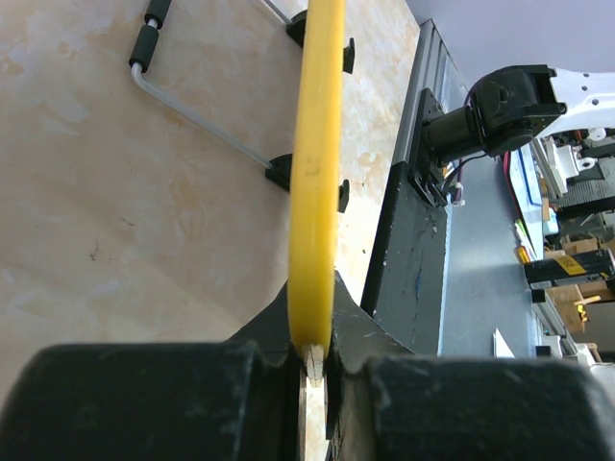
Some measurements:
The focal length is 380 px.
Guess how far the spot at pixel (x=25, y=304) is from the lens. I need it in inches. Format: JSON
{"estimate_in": 5.9}
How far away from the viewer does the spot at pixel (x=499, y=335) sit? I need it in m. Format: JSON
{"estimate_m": 0.559}
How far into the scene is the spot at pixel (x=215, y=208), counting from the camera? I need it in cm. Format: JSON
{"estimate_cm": 22.9}
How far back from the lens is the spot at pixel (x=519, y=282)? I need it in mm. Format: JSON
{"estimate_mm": 721}
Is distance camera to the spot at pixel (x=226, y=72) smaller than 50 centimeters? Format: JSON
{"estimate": true}
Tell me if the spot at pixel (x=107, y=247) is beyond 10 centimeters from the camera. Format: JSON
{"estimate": true}
